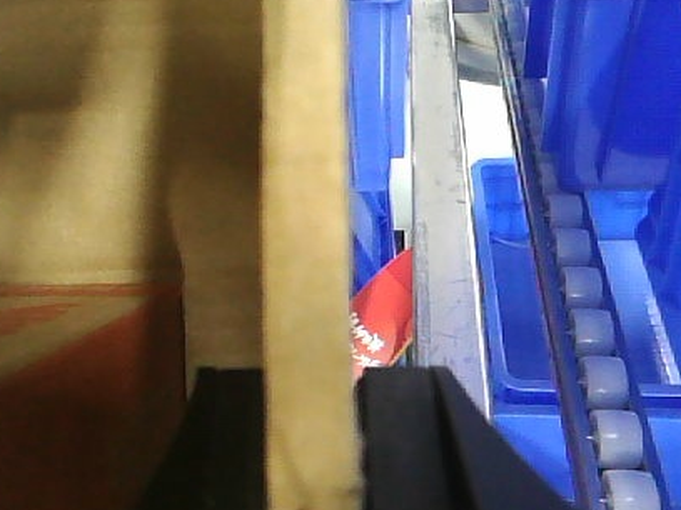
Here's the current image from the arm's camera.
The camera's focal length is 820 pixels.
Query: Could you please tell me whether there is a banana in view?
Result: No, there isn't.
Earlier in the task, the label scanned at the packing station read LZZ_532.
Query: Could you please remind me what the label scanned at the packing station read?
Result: The scanned label read LZZ_532.
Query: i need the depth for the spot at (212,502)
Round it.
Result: The depth is 3 inches.
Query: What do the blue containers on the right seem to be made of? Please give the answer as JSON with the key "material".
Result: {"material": "plastic"}
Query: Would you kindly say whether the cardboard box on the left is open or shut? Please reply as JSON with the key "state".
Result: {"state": "open"}
